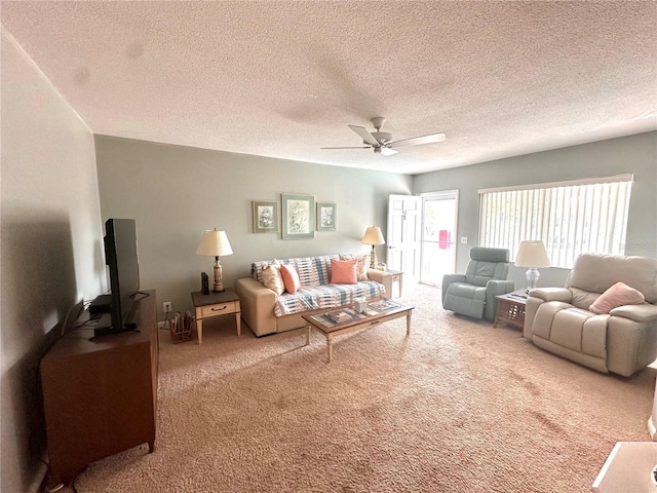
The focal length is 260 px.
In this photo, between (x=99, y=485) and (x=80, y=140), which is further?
(x=80, y=140)

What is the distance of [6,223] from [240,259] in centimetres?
272

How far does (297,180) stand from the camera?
436cm

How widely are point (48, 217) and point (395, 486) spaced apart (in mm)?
2667

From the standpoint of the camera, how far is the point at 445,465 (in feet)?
5.01

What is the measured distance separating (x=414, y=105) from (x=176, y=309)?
371 cm

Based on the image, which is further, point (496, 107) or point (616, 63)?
point (496, 107)

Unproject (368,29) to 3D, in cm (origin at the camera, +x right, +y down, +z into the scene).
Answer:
(21, -113, 137)

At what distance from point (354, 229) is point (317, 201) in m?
0.97

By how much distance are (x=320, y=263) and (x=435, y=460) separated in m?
3.00

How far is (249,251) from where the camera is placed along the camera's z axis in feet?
13.3

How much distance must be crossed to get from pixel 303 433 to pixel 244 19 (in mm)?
2438

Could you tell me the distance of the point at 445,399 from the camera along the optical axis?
209cm

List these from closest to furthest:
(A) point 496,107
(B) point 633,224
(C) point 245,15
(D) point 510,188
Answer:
(C) point 245,15, (A) point 496,107, (B) point 633,224, (D) point 510,188

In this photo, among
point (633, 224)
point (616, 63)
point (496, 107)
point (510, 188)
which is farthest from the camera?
point (510, 188)

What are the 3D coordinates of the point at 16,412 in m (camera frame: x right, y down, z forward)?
(-1.53, 0.81, 1.29)

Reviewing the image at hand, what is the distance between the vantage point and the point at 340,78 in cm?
185

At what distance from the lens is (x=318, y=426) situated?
1.82m

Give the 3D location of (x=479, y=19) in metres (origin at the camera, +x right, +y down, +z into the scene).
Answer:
(0.75, -1.12, 1.30)

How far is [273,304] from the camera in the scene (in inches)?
128

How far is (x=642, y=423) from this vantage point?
5.97 ft

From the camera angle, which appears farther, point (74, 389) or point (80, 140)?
point (80, 140)

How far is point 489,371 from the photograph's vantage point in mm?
2477
